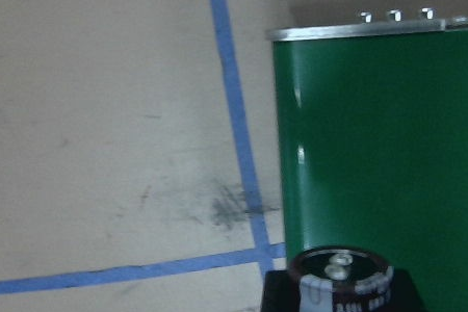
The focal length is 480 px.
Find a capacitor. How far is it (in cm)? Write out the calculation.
Position in the image: (340, 281)
Endpoints: (297, 310), (388, 310)
Apparent size = 388 − 297 = 91 px
Actual size ≈ 2.5 cm
Depth = focal length × actual size / apparent size = 480 × 2.5 / 91 = 13.2 cm
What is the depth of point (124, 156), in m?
0.28
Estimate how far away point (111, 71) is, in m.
0.27
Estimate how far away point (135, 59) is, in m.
0.26
